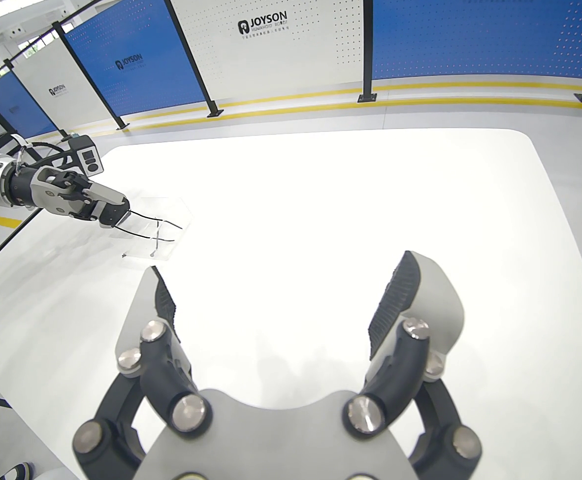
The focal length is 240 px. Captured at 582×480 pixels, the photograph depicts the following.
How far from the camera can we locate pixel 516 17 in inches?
47.65

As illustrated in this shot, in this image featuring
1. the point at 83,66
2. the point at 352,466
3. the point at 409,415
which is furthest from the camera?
the point at 83,66

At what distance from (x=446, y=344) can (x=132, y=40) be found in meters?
2.837

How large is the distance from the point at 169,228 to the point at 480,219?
0.438 m

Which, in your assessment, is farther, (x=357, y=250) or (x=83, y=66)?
(x=83, y=66)

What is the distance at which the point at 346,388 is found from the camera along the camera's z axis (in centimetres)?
19.6

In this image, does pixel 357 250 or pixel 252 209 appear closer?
pixel 357 250

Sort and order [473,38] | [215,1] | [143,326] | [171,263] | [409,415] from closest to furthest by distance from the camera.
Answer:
1. [143,326]
2. [409,415]
3. [171,263]
4. [473,38]
5. [215,1]

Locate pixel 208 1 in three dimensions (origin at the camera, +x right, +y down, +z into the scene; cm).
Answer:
(-56.4, -161.9, 152.0)

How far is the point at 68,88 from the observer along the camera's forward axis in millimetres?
2425

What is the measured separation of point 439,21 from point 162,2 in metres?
1.887

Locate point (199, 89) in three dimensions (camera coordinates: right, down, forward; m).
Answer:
(-0.818, -1.304, 2.036)

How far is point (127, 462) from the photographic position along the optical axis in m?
0.057

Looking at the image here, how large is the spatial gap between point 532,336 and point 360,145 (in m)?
0.347

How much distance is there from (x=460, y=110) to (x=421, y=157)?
163.2 cm

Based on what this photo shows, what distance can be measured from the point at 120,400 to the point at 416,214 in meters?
0.318

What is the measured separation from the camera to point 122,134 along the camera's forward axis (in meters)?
2.505

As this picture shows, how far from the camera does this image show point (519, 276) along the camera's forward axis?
0.733ft

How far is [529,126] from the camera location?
132.3cm

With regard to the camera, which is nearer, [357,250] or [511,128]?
[357,250]

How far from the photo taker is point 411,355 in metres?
0.067

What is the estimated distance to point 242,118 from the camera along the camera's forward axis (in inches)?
79.28

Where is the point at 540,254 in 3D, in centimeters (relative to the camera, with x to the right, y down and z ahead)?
(25.1, 1.6, 23.2)
